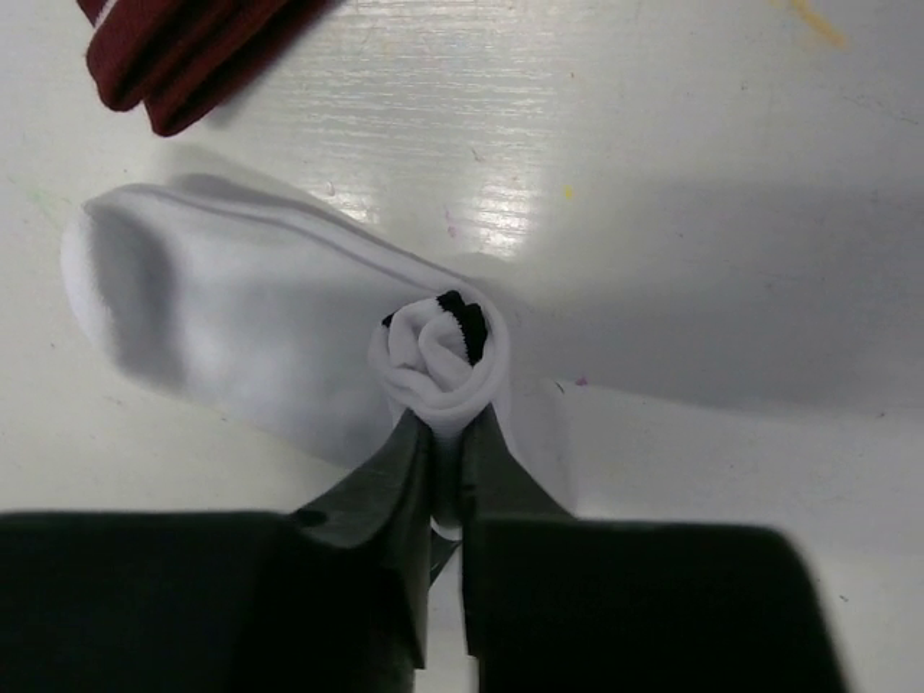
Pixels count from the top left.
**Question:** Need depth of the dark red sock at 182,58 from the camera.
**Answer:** About 0.126m.

